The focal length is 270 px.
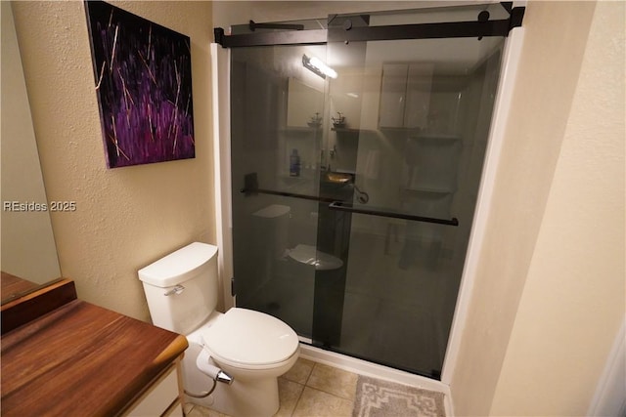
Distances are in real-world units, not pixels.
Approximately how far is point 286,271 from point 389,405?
3.28ft

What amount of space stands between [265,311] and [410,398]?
3.52 feet

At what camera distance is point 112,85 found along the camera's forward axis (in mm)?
1036

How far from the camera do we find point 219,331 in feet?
4.33

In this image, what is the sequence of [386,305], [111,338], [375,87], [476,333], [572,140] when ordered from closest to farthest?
[572,140], [111,338], [476,333], [375,87], [386,305]

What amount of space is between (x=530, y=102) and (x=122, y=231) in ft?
5.49

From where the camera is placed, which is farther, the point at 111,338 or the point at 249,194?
the point at 249,194

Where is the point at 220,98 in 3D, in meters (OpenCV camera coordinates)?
(-0.55, -0.66, 1.62)

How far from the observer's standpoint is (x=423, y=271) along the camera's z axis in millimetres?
1598

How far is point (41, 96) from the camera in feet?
2.81

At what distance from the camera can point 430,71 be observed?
53.8 inches

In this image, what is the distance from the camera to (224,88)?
5.41ft

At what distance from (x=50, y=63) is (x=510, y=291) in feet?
5.46

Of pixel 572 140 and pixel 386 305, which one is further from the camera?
pixel 386 305

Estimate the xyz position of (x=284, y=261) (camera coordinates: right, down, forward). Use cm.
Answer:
(-21, 38, 194)

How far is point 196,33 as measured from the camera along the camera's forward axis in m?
1.43

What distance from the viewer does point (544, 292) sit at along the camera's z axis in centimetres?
75

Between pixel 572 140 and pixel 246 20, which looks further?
pixel 246 20

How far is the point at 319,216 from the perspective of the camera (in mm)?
1723

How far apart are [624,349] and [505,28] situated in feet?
4.10

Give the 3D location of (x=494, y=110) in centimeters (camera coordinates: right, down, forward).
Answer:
(85, -46, 127)

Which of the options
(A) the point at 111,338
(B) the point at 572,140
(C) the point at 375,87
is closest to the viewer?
(B) the point at 572,140

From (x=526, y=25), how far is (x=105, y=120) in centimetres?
170
